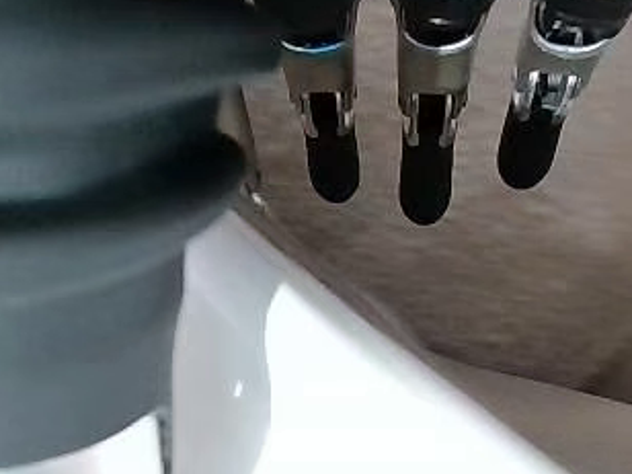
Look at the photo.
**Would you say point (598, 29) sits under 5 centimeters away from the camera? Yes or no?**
No

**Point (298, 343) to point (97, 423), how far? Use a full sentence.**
The straight-line distance between point (298, 343) and point (97, 423) is 5.8 centimeters.

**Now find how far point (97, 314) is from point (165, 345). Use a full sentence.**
Taking depth into account, point (165, 345) and point (97, 314) are 1.1 centimeters apart.

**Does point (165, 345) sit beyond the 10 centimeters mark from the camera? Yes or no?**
No

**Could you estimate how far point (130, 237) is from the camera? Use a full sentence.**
The distance between the lens and point (130, 237) is 5.8 centimeters.

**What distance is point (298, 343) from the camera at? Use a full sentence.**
Point (298, 343) sits 12.1 centimeters from the camera.

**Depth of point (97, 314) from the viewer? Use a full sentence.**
The estimated depth of point (97, 314) from the camera is 6.3 centimeters.

